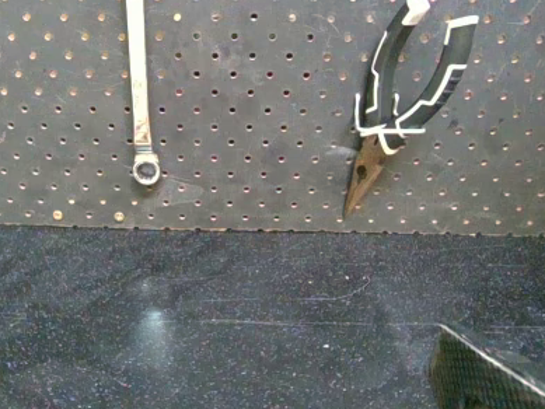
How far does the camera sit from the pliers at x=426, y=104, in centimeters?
30.3 centimeters

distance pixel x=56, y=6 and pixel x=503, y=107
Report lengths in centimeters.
32.5 centimeters

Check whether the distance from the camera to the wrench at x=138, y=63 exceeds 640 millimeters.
no

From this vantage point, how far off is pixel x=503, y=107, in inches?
14.0 inches

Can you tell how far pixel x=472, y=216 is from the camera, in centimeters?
40.1 centimeters

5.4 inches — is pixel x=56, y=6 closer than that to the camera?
no

